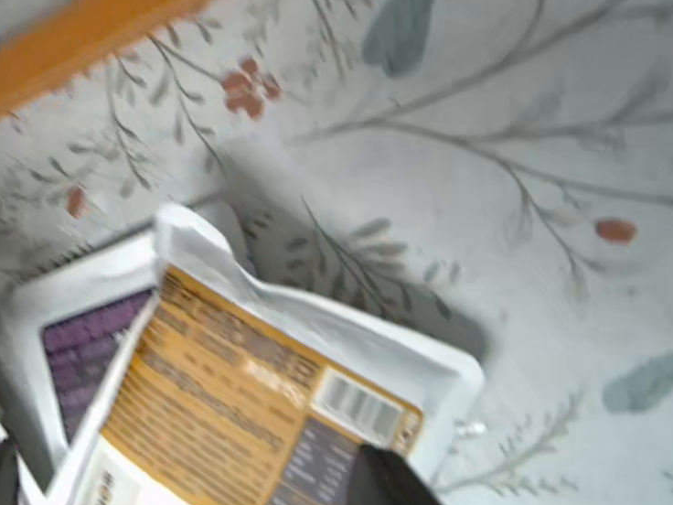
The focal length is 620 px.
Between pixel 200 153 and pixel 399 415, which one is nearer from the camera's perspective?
pixel 399 415

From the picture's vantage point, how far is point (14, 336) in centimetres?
23.2

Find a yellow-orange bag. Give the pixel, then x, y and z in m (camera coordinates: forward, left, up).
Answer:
(243, 449), at (0.179, 0.027, -0.049)

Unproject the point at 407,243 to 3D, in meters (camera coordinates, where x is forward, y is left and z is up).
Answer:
(0.189, -0.018, 0.004)

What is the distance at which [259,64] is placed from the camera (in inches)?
7.56

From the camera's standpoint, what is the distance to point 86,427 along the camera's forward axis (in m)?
0.192

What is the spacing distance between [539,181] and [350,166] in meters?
0.050

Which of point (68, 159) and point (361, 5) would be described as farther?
point (68, 159)

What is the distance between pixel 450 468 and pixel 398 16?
0.391ft

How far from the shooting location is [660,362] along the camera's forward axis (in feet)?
0.582

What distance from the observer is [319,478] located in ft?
0.585

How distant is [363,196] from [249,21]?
0.064 metres

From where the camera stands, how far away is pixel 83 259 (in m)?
0.220

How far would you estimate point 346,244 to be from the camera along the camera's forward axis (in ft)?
0.634

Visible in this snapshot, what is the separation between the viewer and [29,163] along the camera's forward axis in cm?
22.1

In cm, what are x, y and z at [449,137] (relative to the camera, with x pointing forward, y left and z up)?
(18.1, -3.0, 3.1)

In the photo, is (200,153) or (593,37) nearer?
(593,37)

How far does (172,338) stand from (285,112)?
7.3cm
